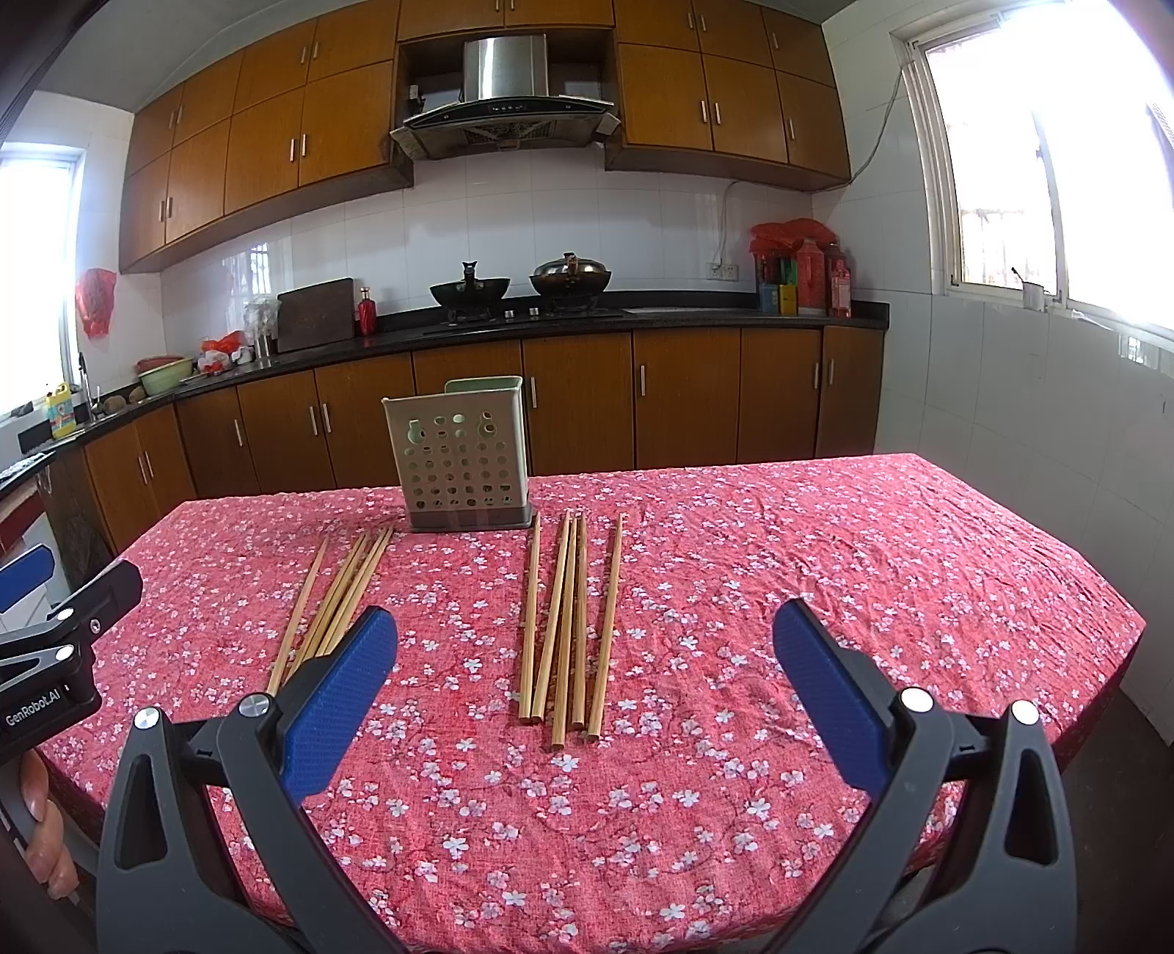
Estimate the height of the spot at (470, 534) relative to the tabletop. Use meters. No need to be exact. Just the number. 0.00
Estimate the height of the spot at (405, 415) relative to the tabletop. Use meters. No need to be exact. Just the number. 0.13
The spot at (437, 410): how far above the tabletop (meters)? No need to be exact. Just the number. 0.13
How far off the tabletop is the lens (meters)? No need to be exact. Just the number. 0.22
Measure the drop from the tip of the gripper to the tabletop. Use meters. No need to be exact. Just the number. 0.13
